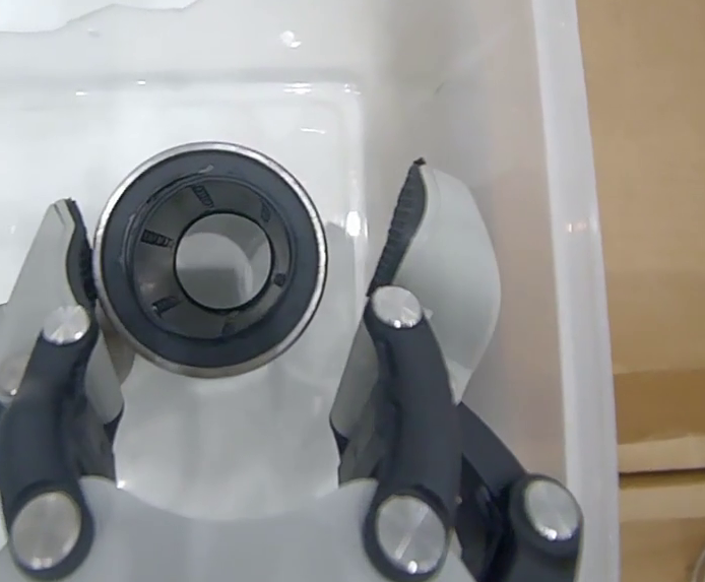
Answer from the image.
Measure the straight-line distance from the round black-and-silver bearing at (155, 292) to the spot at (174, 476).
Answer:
Approx. 9.9 centimeters
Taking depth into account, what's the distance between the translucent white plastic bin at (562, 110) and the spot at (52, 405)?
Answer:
Approx. 9.8 centimeters
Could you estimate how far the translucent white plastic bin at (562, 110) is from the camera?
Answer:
Approx. 8.8 centimeters
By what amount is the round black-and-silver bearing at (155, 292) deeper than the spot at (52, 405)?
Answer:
Approx. 3.1 centimeters
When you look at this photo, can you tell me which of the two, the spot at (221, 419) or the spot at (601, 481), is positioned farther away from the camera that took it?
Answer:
The spot at (221, 419)
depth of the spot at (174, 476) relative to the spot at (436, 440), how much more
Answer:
Approx. 9.5 centimeters
